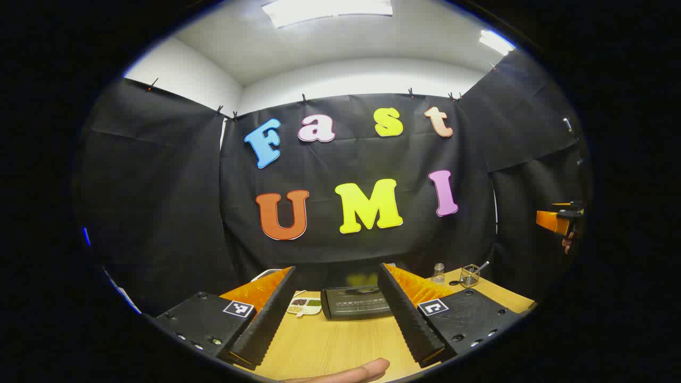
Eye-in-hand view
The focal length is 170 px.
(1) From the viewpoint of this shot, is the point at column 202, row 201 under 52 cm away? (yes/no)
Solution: No.
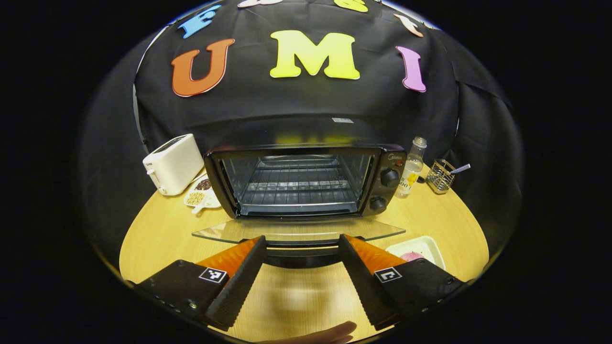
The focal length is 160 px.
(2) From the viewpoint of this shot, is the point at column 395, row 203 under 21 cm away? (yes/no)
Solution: No.
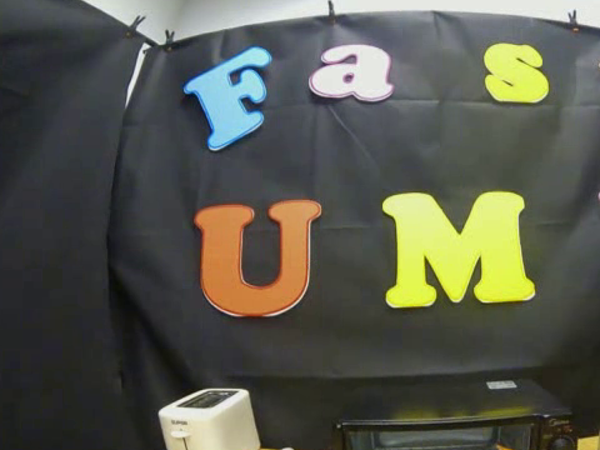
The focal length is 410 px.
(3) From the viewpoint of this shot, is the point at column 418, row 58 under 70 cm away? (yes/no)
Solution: No.
